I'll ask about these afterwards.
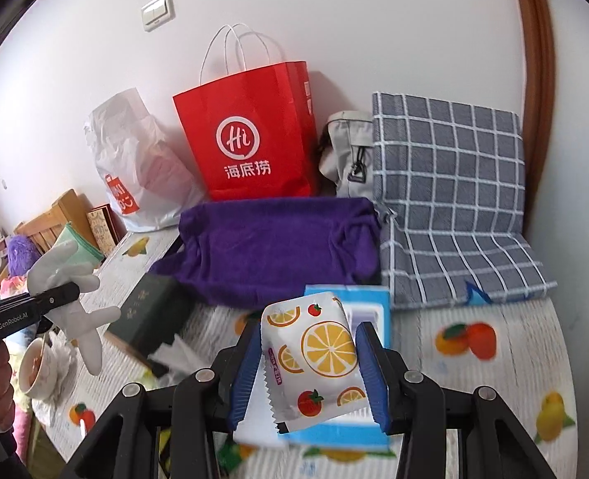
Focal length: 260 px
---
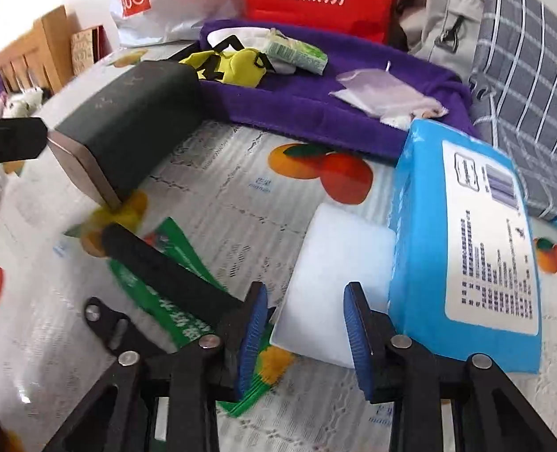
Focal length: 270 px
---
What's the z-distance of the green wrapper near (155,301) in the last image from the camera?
Roughly 5.7 inches from the viewpoint.
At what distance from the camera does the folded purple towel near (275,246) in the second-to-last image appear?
Roughly 16.1 inches.
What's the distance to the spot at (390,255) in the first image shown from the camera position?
Around 11.9 inches.
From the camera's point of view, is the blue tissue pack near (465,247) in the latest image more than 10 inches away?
no
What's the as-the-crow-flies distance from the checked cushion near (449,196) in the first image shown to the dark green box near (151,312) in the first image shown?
17.2 inches or so.
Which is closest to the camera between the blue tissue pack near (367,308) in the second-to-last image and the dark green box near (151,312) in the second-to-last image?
The blue tissue pack.
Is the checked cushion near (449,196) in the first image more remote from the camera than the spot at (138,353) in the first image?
yes
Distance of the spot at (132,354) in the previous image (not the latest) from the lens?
Close to 9.2 inches.
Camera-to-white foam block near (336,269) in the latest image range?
It's roughly 5.1 inches from the lens.
